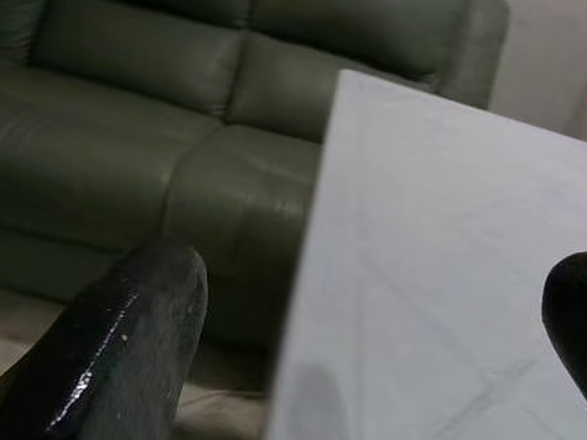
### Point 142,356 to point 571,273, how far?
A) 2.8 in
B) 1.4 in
A

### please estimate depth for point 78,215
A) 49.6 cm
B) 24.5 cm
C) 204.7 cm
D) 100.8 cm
D

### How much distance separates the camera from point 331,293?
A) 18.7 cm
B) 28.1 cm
B

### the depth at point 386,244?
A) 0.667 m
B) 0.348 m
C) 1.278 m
B

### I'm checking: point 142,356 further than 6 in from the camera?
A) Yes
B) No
B

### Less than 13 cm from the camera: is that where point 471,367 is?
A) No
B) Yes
A

